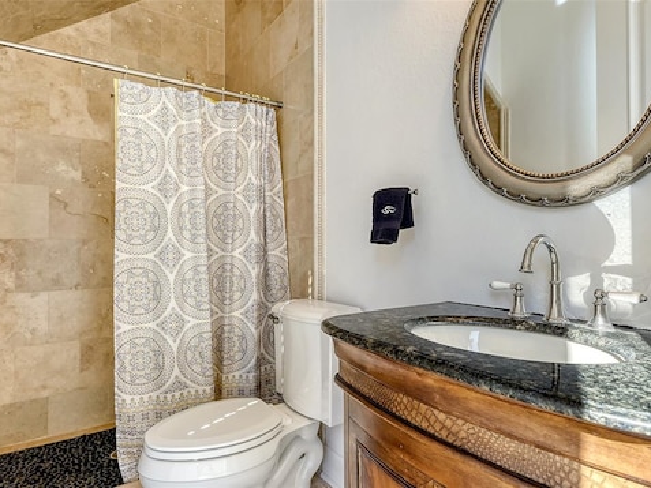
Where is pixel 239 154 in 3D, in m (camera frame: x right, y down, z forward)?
(-0.44, -0.45, 2.12)

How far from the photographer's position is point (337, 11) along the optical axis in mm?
1855

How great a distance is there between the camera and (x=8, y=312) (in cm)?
229

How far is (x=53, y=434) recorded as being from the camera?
2399 mm

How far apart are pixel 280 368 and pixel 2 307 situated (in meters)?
1.65

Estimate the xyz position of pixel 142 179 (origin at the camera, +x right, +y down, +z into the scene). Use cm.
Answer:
(-79, -28, 180)

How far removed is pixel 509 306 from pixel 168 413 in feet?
4.96

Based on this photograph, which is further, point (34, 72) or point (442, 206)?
point (34, 72)

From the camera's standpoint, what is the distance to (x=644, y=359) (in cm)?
69

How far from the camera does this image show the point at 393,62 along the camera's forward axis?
1.57m

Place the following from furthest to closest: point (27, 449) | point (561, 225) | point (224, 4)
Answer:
1. point (224, 4)
2. point (27, 449)
3. point (561, 225)

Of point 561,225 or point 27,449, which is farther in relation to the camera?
point 27,449

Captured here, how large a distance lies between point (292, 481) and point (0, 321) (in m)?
1.82

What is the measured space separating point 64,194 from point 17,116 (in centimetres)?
47

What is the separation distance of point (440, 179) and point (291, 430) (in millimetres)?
1076

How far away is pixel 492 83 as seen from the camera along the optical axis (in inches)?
49.1

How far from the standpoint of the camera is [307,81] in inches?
80.0

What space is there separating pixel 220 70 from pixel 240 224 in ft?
5.05

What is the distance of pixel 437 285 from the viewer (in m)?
1.39

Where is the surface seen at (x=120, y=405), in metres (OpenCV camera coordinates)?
(-0.86, 0.68, 1.76)

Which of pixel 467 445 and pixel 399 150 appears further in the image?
pixel 399 150

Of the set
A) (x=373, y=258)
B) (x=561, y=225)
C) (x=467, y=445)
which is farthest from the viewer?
(x=373, y=258)

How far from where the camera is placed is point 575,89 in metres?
1.06
